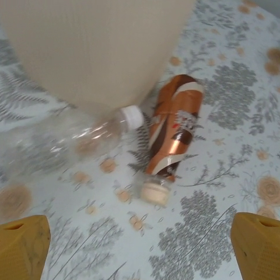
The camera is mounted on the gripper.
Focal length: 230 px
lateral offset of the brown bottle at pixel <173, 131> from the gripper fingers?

40 mm to the right

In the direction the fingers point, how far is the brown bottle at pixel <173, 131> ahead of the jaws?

176 mm

